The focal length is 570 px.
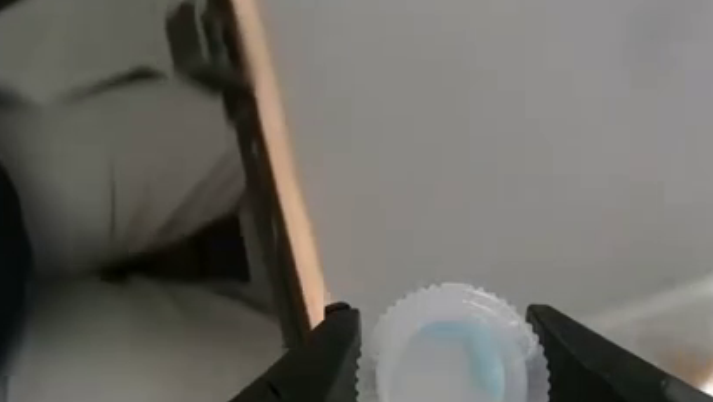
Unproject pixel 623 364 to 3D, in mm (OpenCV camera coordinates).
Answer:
(38, 23, 76)

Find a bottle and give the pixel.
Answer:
(451, 371)

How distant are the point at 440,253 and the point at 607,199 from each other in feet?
0.329

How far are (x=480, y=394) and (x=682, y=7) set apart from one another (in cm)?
30.4

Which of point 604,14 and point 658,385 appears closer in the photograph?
point 658,385

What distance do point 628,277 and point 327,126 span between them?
20.9 cm

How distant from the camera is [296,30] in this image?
0.404 meters

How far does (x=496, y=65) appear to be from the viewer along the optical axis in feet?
1.133

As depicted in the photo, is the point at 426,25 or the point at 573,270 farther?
the point at 426,25

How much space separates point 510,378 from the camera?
9.4cm

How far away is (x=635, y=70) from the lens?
12.34 inches

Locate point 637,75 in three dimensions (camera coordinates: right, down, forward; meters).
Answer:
(0.159, -0.071, 0.313)

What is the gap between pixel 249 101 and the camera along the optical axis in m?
0.401

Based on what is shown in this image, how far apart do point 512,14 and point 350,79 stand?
11.0 cm

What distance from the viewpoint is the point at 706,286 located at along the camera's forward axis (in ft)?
0.920

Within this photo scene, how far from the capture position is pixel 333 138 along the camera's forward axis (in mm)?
380

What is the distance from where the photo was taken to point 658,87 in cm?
30.7

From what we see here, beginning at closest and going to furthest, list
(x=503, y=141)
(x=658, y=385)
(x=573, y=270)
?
(x=658, y=385) < (x=573, y=270) < (x=503, y=141)
